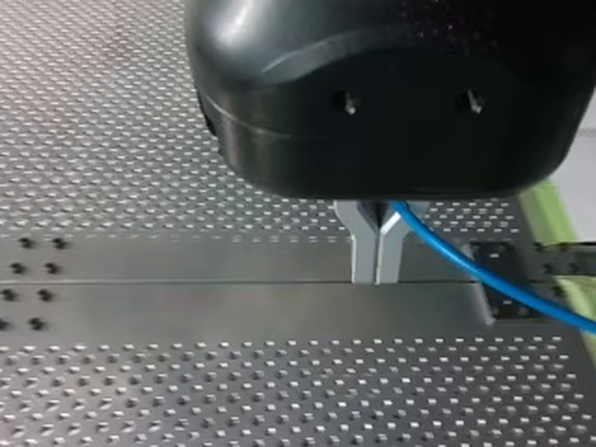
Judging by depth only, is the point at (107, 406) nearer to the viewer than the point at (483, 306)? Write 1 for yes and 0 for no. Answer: 1
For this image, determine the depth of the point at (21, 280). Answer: approximately 531 mm
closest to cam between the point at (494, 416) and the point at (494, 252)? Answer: the point at (494, 416)
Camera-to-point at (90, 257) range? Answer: approximately 555 mm
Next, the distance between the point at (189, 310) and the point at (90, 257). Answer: approximately 113 mm
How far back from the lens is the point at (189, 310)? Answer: approximately 524 mm
